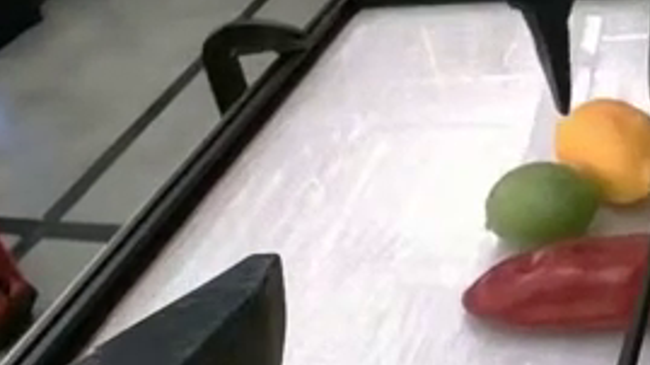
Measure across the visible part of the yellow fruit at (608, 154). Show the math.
True span ≈ 4.7 cm
Edges: (588, 177), (645, 114)
Span in the image = √((645 − 588)² + (177 − 114)²) = 85 px
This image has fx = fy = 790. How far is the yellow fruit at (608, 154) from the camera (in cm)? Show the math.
Distance from the camera = focal length × true span / span in the image = 790 × 4.7 / 85 = 43.7 cm
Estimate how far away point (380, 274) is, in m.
0.445
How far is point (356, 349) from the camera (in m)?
0.402
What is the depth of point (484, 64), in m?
0.621
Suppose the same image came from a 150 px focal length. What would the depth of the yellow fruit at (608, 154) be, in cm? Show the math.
Distance from the camera = focal length × true span / span in the image = 150 × 4.7 / 85 = 8.3 cm
